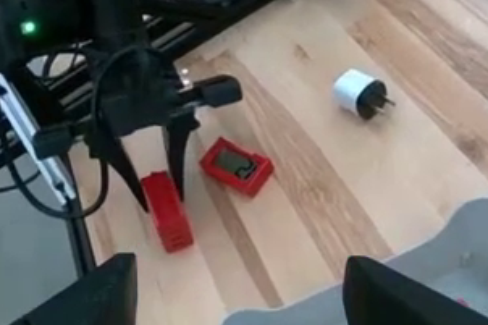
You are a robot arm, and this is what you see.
For the small red-framed digital clock at column 241, row 168, the width is four centimetres.
The range from the camera to the small red-framed digital clock at column 241, row 168 is forty-seven centimetres.
The depth of the red block at column 157, row 185 is forty-seven centimetres.
